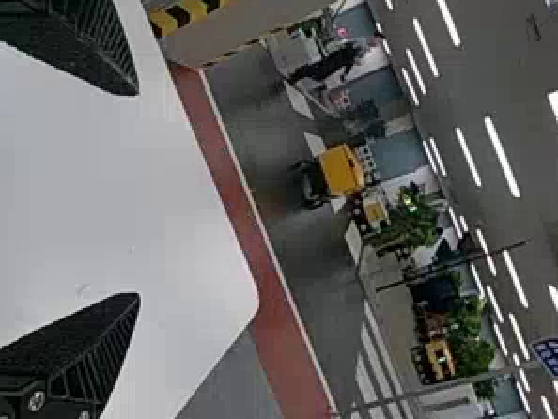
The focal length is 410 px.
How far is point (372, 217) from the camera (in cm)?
909.4
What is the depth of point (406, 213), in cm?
942.0
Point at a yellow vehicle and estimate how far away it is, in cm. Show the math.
Pixel: (333, 179)
Endpoints: (320, 154), (338, 196)
Span in the image = √((338 − 320)² + (196 − 154)²) = 46 px
True span ≈ 54.5 cm
Depth = focal length × true span / span in the image = 410 × 54.5 / 46 = 485.8 cm
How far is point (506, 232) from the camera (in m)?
7.756
